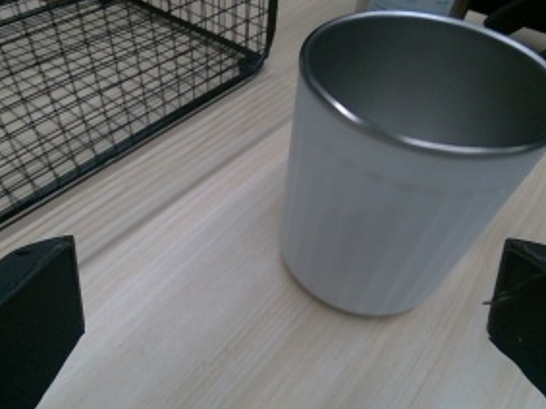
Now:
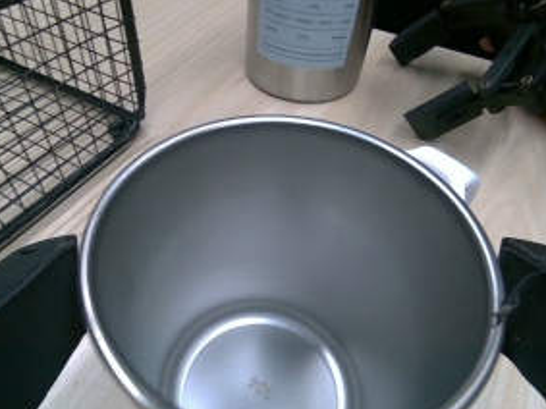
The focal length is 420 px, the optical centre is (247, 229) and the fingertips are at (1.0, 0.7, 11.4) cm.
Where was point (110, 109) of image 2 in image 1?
[235, 48]
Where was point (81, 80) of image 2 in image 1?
[213, 21]
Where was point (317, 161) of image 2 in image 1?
[436, 54]
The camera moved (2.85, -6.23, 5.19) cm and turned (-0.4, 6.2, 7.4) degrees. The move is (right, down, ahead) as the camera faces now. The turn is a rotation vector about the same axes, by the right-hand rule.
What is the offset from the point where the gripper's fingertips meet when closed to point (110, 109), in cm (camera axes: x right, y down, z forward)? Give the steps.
Match in image 1: (235, 48)
Lens distortion: small
Without the rotation = (235, 48) rotated by (0.4, -6.2, -7.4) degrees = (165, 48)
Disparity in y = 48 - 109 = -61 px
Pixels from centre = 48 - 229 = -181 px
Depth = (focal length × move down - pixels from centre × move ahead) / disparity = (420 × (-6.23) - (-181) × 5.19) / (-61) = (-2616.6 - (-939.39)) / (-61) = -1677.21 / (-61) = 27.5 cm
Right of the camera = (x - centre x) × depth / focal length = (110 - 247) × 27.5 / 420 = -9.0 cm
Down from the camera = (y - centre y) × depth / focal length = (109 - 229) × 27.5 / 420 = -7.9 cm
Offset = (right, down, depth) - fingertips = (-9.0, -7.9, 27.5) - (1.0, 0.7, 11.4) = (-10.0, -8.6, 16.1) cm
Between the fingers? no
